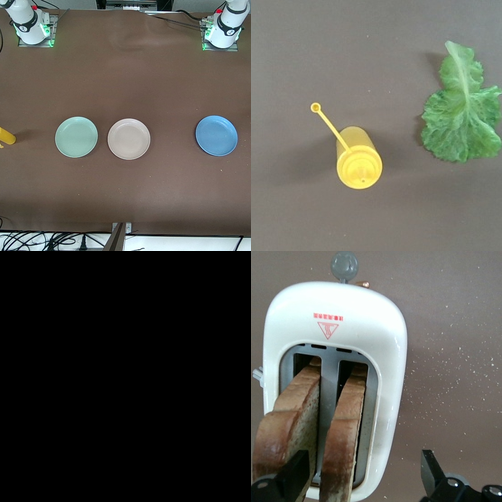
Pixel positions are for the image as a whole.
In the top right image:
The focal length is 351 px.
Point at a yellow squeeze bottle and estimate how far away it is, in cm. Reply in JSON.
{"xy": [358, 164], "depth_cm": 35.6}
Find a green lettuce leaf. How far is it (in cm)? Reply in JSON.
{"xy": [462, 113], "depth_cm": 47.4}
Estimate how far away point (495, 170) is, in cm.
51.0
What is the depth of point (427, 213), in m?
0.523
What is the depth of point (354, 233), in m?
0.528
